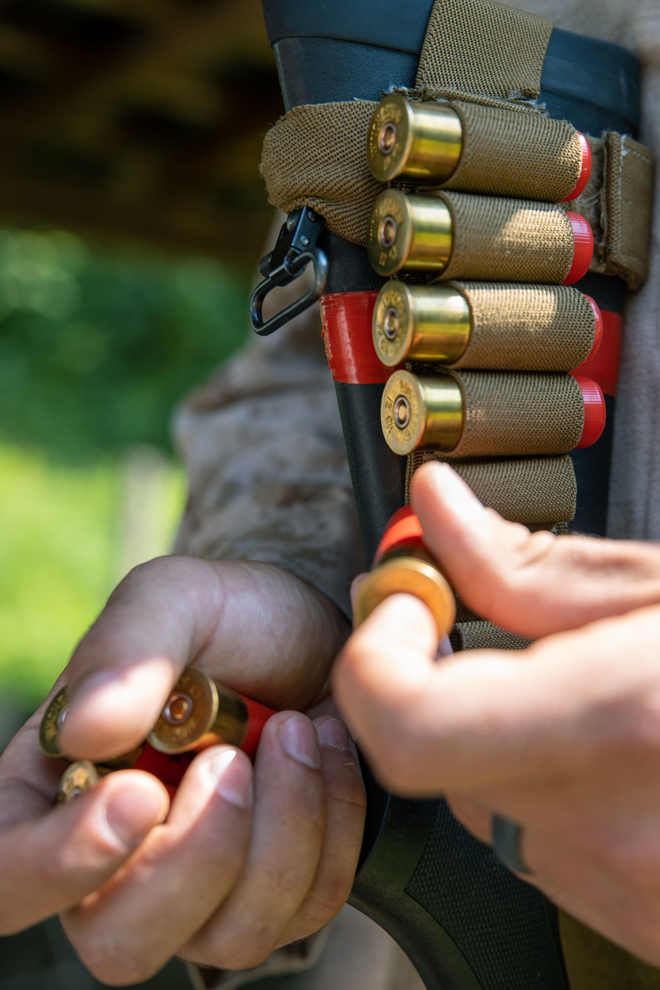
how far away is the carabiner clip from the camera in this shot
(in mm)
354
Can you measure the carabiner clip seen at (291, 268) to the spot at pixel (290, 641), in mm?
101
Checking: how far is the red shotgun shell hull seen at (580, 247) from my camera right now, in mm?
363
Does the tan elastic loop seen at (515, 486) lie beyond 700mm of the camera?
No
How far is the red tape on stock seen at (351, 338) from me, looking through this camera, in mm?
352
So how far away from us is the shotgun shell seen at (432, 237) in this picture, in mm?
338
